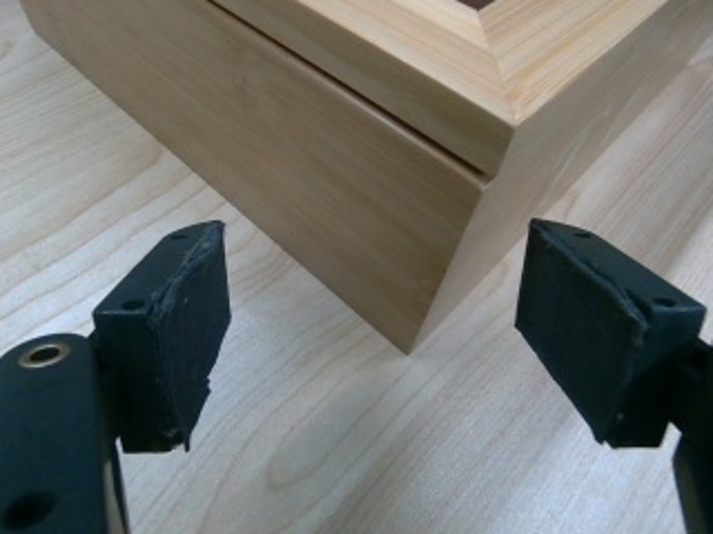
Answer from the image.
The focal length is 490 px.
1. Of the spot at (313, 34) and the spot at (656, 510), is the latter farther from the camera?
Yes.
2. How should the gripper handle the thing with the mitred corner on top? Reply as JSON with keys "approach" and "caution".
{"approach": "close the padded jaws on two opposite faces if they fit, otherwise push it gently along a flat side", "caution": "don't squeeze on the sharp corner, and keep the force low so the surface isn't dented"}
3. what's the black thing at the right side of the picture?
It's one of the gripper's fingers, with a dark pad on it.
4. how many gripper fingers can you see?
Two gripper fingers are visible.
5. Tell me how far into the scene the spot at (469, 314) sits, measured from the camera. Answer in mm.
157
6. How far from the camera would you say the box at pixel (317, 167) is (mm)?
119
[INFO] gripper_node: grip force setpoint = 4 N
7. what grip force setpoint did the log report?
The log reported a grip force setpoint of 4 N.
